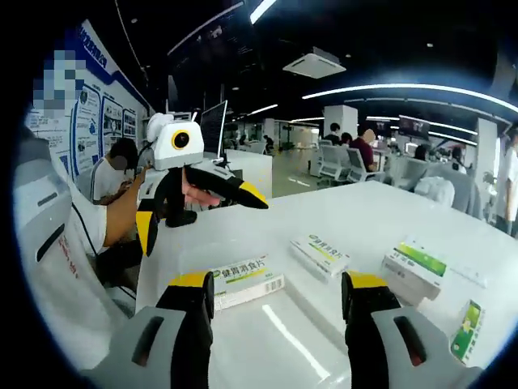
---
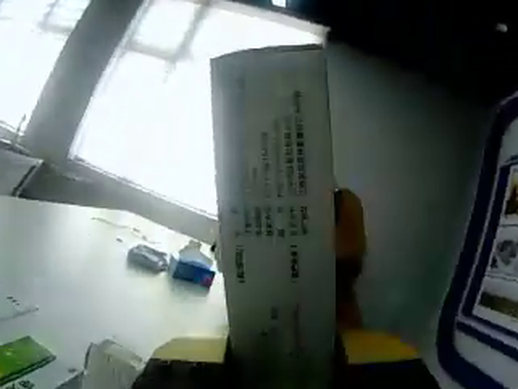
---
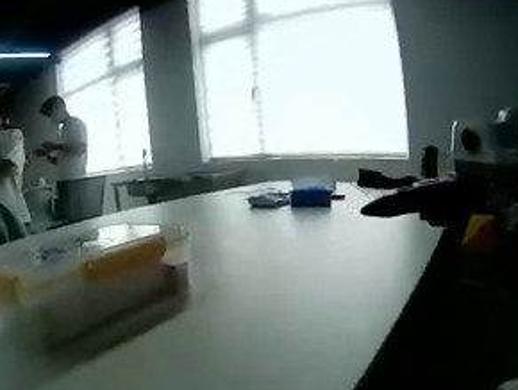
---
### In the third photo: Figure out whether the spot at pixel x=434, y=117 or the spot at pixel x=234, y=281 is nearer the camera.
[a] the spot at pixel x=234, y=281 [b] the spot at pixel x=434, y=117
a

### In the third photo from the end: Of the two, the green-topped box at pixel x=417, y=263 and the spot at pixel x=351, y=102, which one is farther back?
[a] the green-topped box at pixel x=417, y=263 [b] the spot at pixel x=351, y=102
b

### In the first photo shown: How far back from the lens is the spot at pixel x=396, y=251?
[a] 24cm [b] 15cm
a

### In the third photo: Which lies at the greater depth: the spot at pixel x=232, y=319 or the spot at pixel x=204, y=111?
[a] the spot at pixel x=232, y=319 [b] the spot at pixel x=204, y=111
b

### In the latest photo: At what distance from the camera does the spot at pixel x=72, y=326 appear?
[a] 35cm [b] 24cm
a

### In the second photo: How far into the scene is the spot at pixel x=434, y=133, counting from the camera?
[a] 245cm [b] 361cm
a

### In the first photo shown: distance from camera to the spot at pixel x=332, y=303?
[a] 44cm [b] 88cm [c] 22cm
c

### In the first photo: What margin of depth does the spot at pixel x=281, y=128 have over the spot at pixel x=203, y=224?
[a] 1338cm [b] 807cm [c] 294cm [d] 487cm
d

